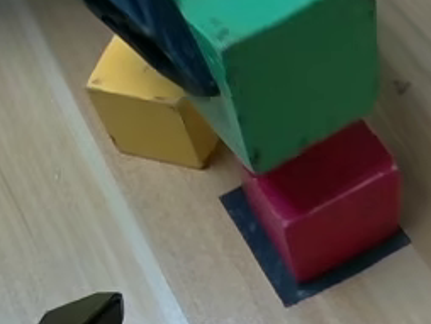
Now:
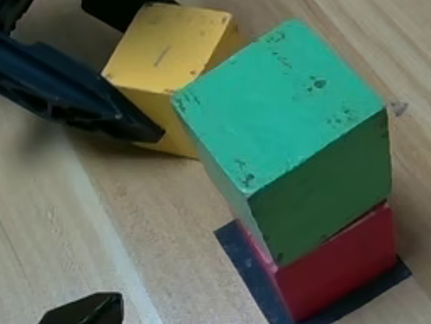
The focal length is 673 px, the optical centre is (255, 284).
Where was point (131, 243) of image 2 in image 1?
[136, 206]
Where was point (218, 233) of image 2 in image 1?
[223, 198]
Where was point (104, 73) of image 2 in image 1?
moved
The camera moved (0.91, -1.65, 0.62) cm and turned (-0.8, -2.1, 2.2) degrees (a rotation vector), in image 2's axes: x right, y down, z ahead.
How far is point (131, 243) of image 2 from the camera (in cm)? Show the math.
Match in image 1: (136, 206)
Lens distortion: small
Without the rotation = (136, 206) rotated by (0.8, 2.1, -2.2) degrees = (158, 201)
Disparity in y = 201 - 243 = -42 px
Pixels from centre = 201 - 284 = -83 px
Depth = (focal length · move down - pixels from centre · move ahead) / disparity = (673 · (-1.65) - (-83) · 0.62) / (-42) = (-1110.45 - (-51.46)) / (-42) = -1058.99 / (-42) = 25.2 cm
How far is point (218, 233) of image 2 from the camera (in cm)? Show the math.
Match in image 1: (223, 198)
Lens distortion: small
Without the rotation = (223, 198) rotated by (0.8, 2.1, -2.2) degrees = (244, 189)
Disparity in y = 189 - 233 = -44 px
Pixels from centre = 189 - 284 = -95 px
Depth = (focal length · move down - pixels from centre · move ahead) / disparity = (673 · (-1.65) - (-95) · 0.62) / (-44) = (-1110.45 - (-58.9)) / (-44) = -1051.55 / (-44) = 23.9 cm
